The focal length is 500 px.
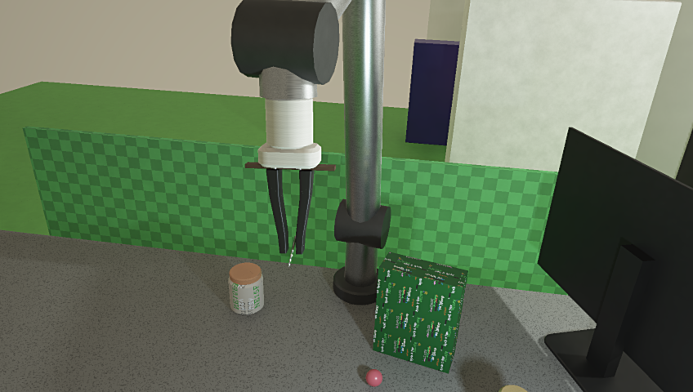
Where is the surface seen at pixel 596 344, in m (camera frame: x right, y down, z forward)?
(0.497, 0.295, 0.995)

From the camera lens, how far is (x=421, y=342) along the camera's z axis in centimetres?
98.5

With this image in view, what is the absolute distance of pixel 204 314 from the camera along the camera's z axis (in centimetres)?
113.0

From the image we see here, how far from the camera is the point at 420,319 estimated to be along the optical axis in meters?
0.96

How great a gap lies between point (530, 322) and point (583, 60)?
5.251 ft

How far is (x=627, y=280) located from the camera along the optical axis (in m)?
0.90

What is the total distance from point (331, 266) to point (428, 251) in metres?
0.32

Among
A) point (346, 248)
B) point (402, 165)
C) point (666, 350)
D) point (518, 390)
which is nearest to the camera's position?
point (518, 390)

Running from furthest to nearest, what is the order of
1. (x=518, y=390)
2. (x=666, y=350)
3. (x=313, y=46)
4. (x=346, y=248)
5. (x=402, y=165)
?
1. (x=402, y=165)
2. (x=346, y=248)
3. (x=666, y=350)
4. (x=518, y=390)
5. (x=313, y=46)

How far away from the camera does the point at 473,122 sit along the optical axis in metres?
2.48

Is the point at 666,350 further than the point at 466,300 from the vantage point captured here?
No

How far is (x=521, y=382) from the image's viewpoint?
97.6 cm

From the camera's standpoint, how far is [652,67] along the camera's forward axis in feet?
7.38

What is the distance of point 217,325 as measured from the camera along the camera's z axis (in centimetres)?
109.7

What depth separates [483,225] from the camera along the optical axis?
1.48 m

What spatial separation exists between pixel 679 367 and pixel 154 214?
1451 millimetres

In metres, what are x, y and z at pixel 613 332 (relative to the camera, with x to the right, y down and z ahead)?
(0.504, 0.259, 0.945)

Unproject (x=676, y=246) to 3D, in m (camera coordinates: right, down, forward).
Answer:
(0.545, 0.083, 0.827)

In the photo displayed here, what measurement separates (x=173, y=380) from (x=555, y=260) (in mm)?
861

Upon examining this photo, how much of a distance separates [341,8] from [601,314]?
758 mm

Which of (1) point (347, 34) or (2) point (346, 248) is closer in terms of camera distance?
(1) point (347, 34)

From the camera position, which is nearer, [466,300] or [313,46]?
[313,46]

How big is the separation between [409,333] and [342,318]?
196 millimetres
